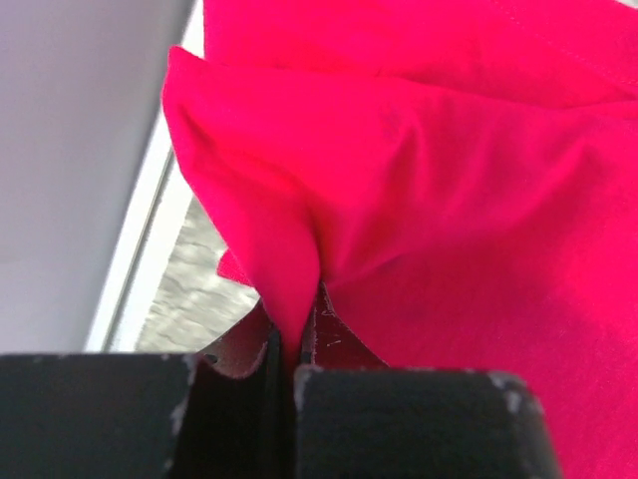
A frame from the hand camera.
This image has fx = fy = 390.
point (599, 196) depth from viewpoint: 13 cm.
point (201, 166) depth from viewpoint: 13 cm.
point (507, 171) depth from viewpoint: 13 cm.
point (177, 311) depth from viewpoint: 18 cm.
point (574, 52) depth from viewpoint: 12 cm.
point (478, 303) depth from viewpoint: 14 cm.
